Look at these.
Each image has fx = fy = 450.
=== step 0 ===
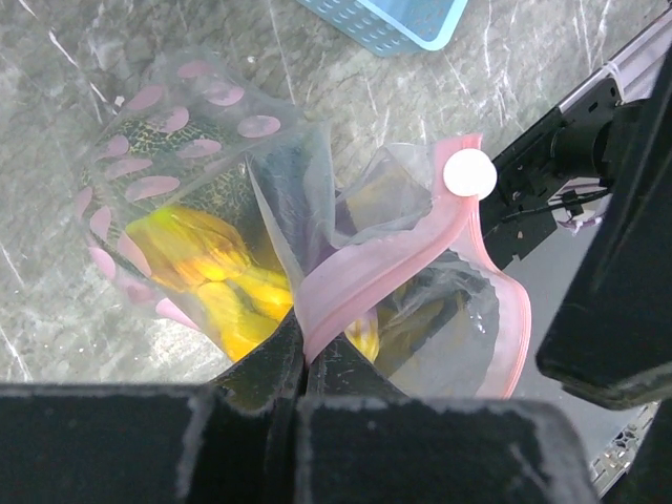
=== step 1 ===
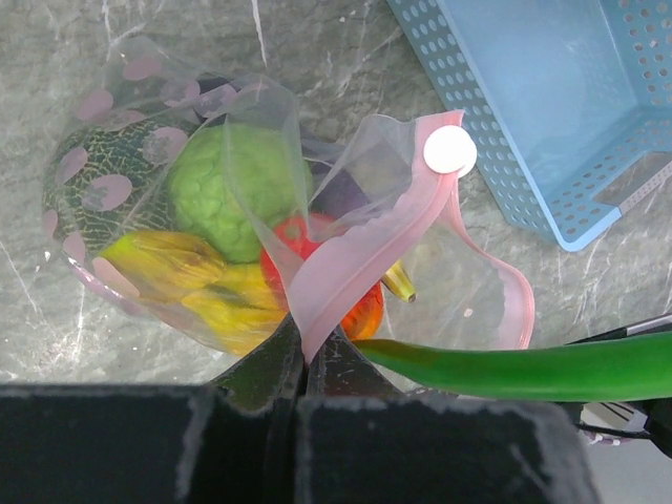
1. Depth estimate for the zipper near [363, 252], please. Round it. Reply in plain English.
I'd estimate 13 centimetres.
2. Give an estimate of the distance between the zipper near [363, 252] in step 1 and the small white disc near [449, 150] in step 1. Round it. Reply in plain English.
I'd say 4 centimetres.
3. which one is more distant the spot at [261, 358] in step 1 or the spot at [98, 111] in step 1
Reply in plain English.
The spot at [98, 111] in step 1 is more distant.
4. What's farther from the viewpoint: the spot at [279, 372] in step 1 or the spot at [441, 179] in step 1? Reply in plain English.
The spot at [441, 179] in step 1 lies farther out.
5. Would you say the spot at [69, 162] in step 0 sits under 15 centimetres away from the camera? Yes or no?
No.
